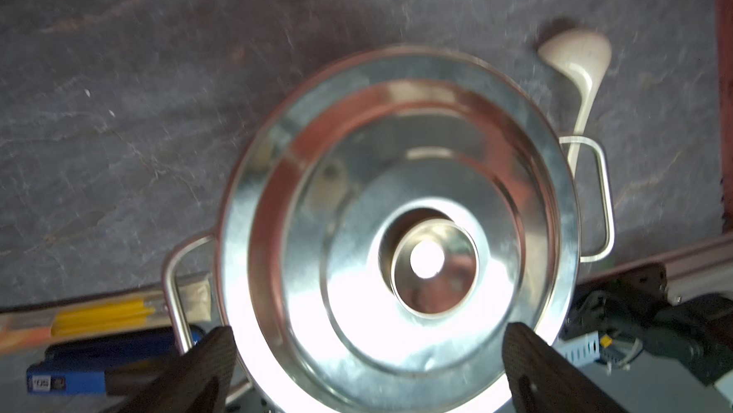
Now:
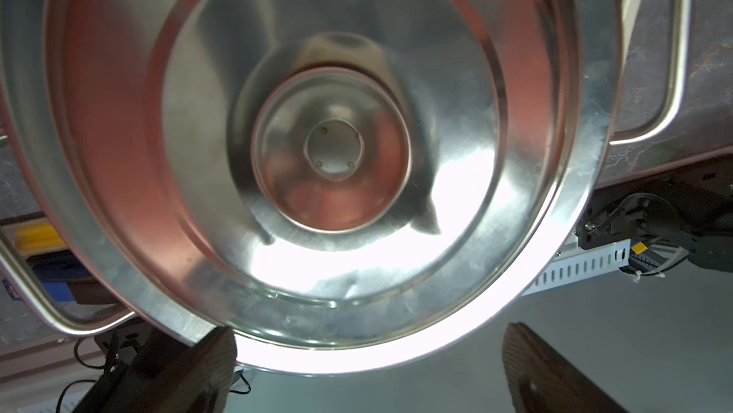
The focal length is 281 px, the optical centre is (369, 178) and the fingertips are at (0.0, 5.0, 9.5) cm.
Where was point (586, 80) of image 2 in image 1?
[563, 223]
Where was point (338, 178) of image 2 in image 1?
[429, 279]
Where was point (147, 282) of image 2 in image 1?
[270, 355]
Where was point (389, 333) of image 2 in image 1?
[450, 404]
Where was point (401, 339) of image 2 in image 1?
[454, 409]
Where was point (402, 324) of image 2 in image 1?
[459, 395]
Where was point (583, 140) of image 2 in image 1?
[564, 258]
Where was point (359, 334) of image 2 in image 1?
[428, 404]
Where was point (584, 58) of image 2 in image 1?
[560, 211]
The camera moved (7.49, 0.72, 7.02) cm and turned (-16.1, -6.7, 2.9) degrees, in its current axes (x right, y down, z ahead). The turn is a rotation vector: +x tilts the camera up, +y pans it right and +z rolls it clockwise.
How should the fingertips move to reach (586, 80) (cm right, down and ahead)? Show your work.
Match in image 1: (563, 223)
Lens distortion: small, but non-square pixels can throw off triangulation
Estimated depth ≈ 13.1 cm
Right of the camera ≈ 10.2 cm
Down from the camera ≈ -4.3 cm
Offset = (right, down, depth) − fingertips = (10.2, -4.3, 13.1) − (0.0, 5.0, 9.5) = (10.2, -9.3, 3.6) cm
Between the fingers? no
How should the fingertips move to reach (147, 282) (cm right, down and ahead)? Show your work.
Match in image 1: (270, 355)
Lens distortion: small
Corrected for the turn = (270, 355) rotated by (16.1, 6.7, -2.9) degrees = (321, 259)
Shift in x = 321 − 147 = 174 px
Pixels from centre = 321 − 369 = -48 px
Depth = (focal length × move right − pixels from centre × move ahead) ÷ shift = (281 × 7.49 − (-48) × 7.02) ÷ 174 = (2104.69 − (-336.96)) ÷ 174 = 2441.65 ÷ 174 = 14.0 cm
Right of the camera ≈ -11.1 cm
Down from the camera ≈ 4.9 cm
Offset = (right, down, depth) − fingertips = (-11.1, 4.9, 14.0) − (0.0, 5.0, 9.5) = (-11.1, -0.1, 4.5) cm
Between the fingers? no
